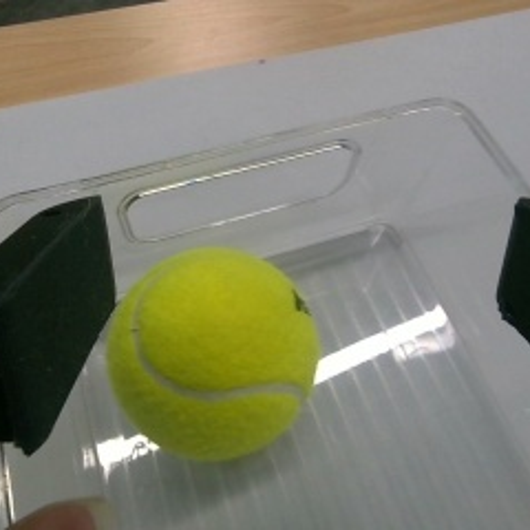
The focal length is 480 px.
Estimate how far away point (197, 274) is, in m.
0.14
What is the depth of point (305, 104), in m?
0.26
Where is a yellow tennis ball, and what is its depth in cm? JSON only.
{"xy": [210, 354], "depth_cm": 12.7}
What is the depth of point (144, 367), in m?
0.13
